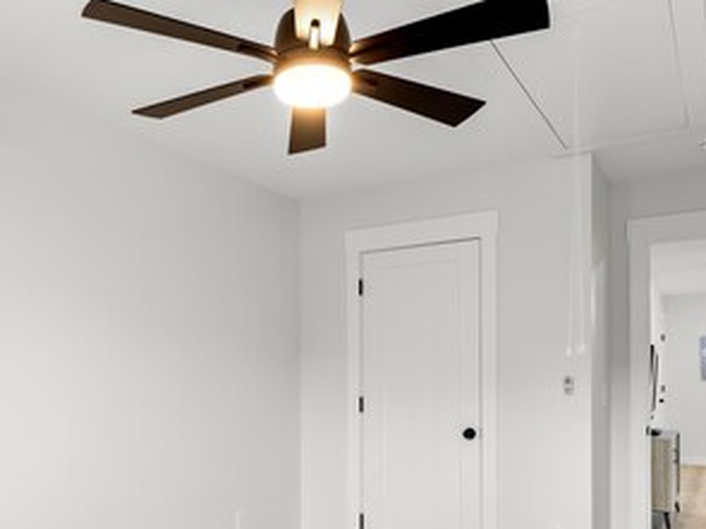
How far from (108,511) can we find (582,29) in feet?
8.76

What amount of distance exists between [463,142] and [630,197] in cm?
136

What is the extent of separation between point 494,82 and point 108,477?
7.68ft

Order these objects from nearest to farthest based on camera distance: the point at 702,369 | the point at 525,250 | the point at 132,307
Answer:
the point at 132,307
the point at 525,250
the point at 702,369

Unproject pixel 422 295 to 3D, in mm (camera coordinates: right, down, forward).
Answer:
(399, 205, 4103)

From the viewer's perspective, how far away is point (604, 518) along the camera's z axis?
12.7 ft

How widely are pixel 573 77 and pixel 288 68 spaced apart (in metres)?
1.48

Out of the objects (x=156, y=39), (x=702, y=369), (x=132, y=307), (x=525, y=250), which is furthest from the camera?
(x=702, y=369)

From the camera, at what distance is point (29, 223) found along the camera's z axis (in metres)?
2.72

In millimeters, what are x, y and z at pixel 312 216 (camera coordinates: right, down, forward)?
(-279, -288, 4491)

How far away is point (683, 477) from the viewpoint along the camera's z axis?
8.33 meters

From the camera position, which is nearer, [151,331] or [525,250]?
[151,331]

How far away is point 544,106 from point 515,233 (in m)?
0.92

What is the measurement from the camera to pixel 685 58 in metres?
2.71

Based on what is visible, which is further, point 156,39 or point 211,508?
point 211,508

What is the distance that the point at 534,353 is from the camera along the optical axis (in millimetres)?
3751

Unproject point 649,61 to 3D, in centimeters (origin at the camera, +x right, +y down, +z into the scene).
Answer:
(107, -72, 273)

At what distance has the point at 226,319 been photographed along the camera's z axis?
12.3 feet

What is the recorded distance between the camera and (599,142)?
3.57 m

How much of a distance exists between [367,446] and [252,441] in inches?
29.1

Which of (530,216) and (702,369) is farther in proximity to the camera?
(702,369)

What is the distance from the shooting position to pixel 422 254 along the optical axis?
4129 mm

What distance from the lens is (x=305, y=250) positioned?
4492 millimetres
